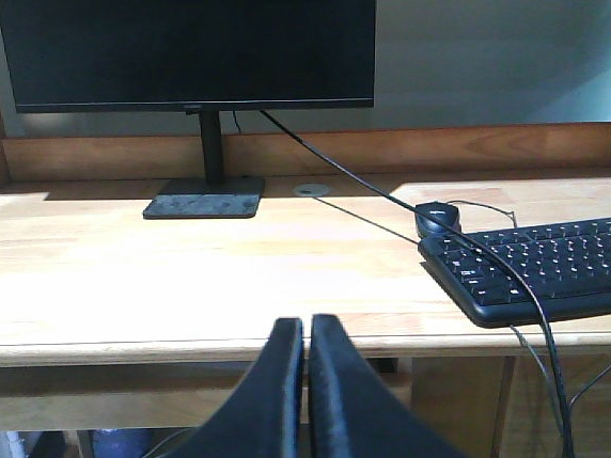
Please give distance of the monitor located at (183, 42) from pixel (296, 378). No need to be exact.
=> 76 cm.
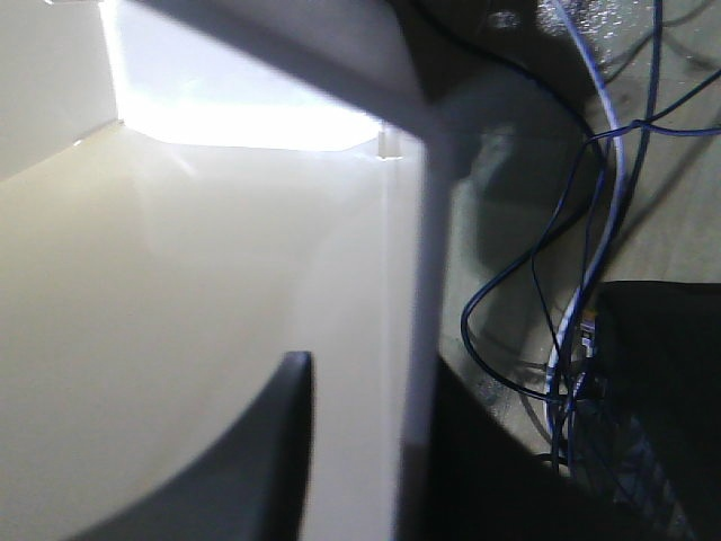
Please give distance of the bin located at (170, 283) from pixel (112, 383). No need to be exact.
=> 7 cm.
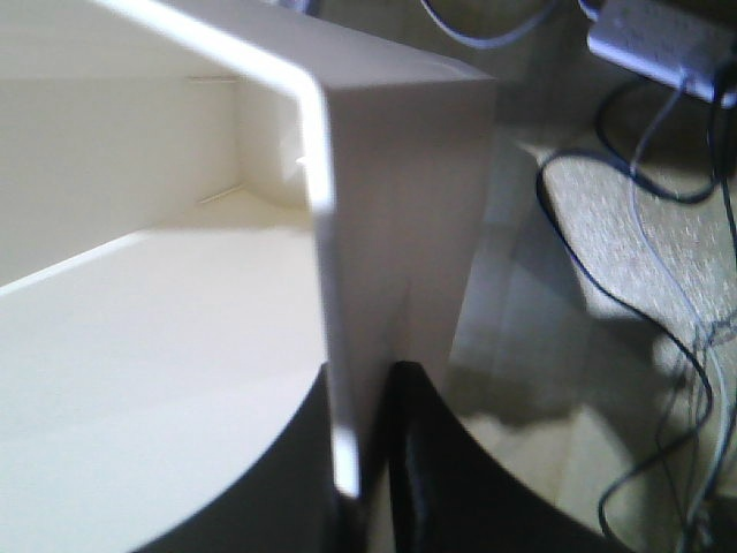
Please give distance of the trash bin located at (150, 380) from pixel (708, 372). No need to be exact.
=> 72 cm.
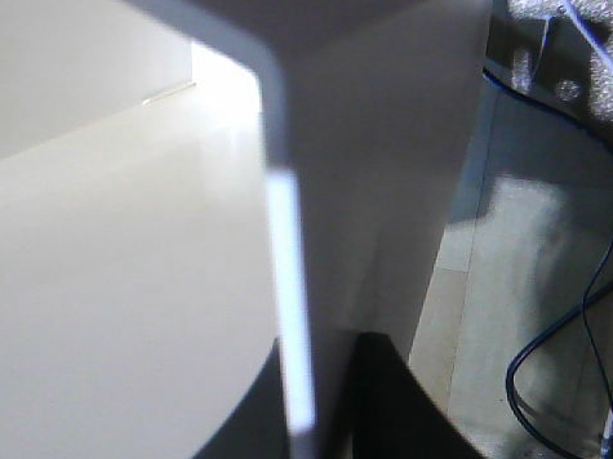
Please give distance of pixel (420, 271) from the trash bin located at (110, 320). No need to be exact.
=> 14 cm.
